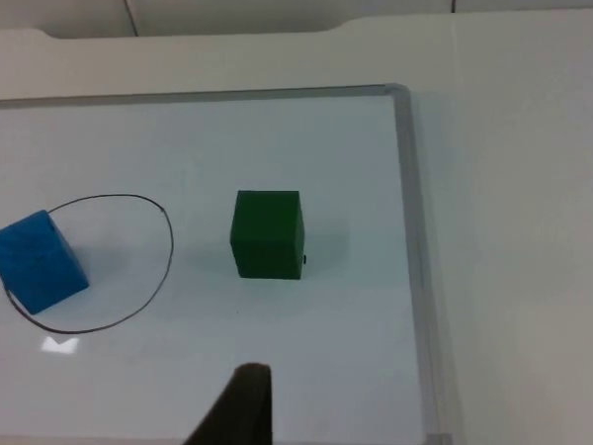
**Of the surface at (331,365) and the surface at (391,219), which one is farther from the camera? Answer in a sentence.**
Between the surface at (391,219) and the surface at (331,365), the one lying at greater depth is the surface at (391,219).

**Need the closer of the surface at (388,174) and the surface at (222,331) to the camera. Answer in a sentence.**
Of the surface at (388,174) and the surface at (222,331), the camera is closer to the surface at (222,331).

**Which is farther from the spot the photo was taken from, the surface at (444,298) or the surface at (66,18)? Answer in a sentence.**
For the surface at (444,298) versus the surface at (66,18), the deeper object is the surface at (66,18).

